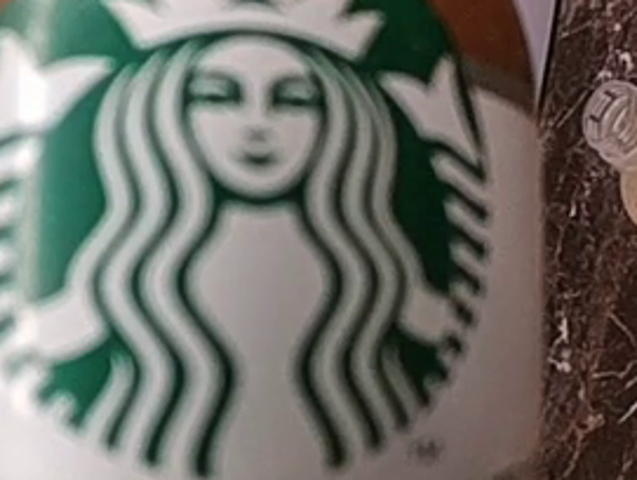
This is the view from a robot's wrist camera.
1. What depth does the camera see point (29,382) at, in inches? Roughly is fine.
~2 inches.
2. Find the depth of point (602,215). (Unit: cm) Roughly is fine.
~58 centimetres.
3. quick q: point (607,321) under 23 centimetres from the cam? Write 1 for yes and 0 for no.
0
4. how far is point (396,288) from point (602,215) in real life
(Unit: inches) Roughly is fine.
~22 inches.
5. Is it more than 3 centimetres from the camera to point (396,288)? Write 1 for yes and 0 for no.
1
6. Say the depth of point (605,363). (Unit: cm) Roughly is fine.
~52 centimetres.
